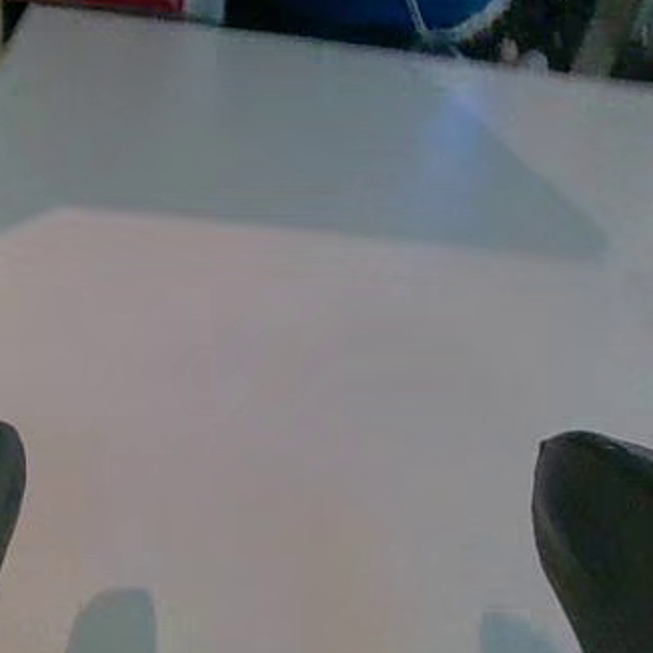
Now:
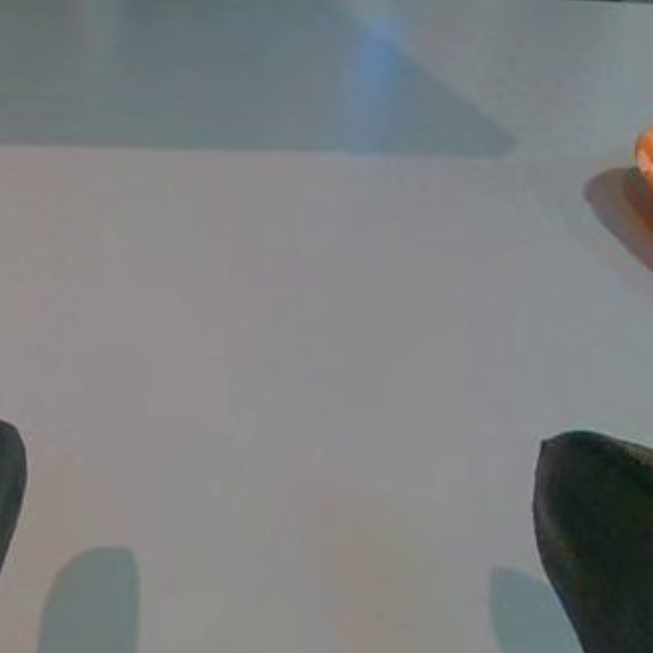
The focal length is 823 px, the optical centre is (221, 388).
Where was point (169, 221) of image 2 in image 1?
[261, 305]
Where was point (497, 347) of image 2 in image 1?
hidden
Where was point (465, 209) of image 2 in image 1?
[558, 317]
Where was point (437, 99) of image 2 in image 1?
[532, 191]
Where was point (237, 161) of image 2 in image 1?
[330, 244]
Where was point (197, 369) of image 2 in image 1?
[284, 473]
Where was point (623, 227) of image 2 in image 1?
out of view
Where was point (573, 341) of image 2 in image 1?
out of view
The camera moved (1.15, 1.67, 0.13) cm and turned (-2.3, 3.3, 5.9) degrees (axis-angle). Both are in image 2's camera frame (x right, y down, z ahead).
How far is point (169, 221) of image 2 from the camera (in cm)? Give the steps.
Same point in image 1: (261, 305)
Lens distortion: small
Corrected for the turn = (261, 305) rotated by (2.3, -3.3, -5.9) degrees = (203, 270)
Parallax in y = 270 − 221 = 49 px
Pixels from centre = 270 − 388 = -118 px
Depth = (focal length × move down − pixels from centre × move ahead) ÷ parallax = (823 × 1.67 − (-118) × 0.13) ÷ 49 = (1374.41 − (-15.34)) ÷ 49 = 1389.75 ÷ 49 = 28.4 cm
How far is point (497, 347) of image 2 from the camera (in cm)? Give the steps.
Same point in image 1: hidden, so can't triangulate
Depth ≈ 22.8 cm
